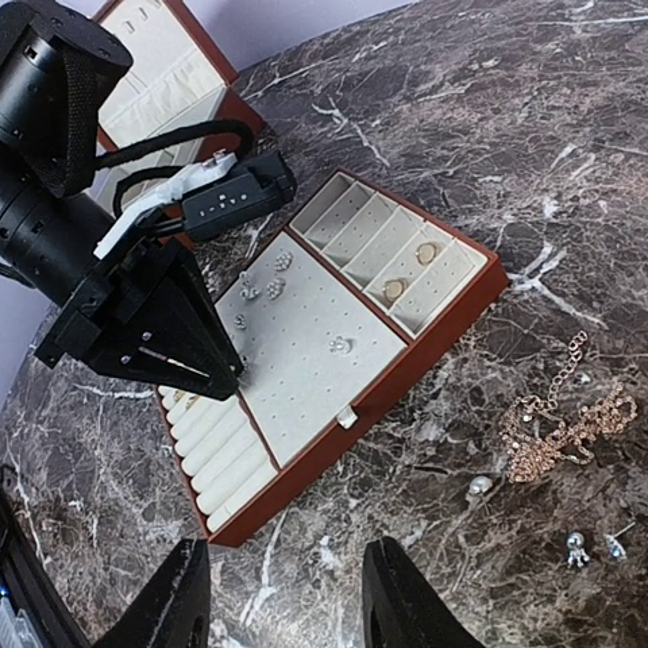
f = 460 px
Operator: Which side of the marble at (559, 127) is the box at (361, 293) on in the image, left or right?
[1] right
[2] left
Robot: 2
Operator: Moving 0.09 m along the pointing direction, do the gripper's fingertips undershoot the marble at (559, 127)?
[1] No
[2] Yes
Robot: 2
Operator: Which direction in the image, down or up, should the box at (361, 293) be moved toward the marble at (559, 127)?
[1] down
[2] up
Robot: 2
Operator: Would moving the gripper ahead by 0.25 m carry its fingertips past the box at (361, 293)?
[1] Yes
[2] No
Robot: 1
